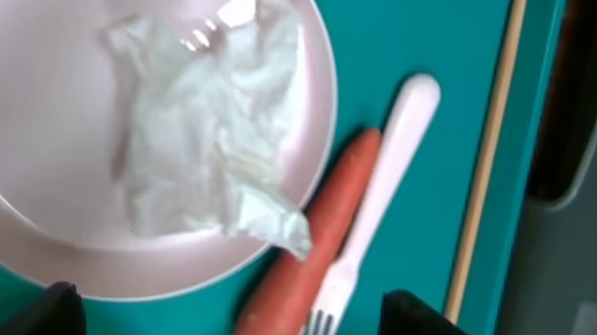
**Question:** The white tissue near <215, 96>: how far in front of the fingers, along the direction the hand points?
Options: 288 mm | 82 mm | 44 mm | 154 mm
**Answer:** 154 mm

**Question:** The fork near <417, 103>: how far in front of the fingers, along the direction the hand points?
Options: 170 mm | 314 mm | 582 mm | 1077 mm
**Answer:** 170 mm

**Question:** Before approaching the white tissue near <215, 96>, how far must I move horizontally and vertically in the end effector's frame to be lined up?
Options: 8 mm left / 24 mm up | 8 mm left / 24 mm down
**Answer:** 8 mm left / 24 mm down

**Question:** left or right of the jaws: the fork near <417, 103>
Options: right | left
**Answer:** right

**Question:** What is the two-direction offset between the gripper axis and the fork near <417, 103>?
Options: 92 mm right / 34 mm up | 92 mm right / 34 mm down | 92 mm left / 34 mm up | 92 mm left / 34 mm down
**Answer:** 92 mm right / 34 mm down

